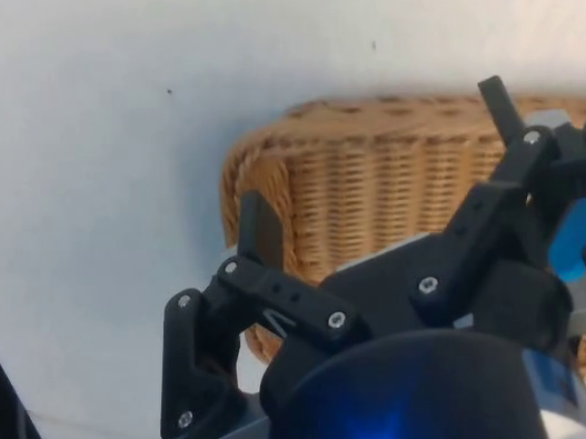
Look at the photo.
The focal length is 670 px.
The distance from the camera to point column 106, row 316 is 0.50 meters.
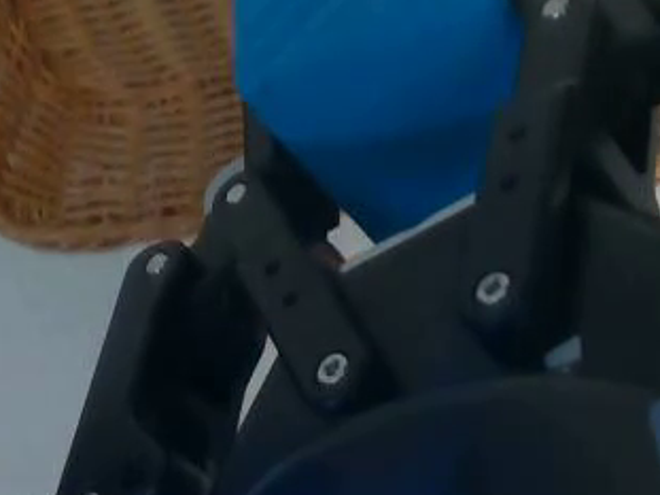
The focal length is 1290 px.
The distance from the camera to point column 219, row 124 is 0.46 meters.
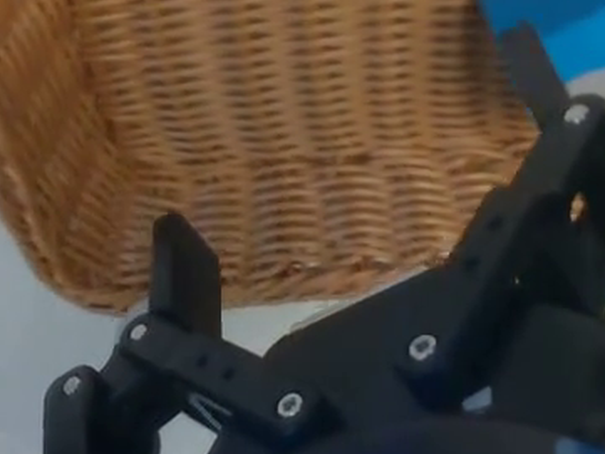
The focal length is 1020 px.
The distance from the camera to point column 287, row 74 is 0.38 meters.
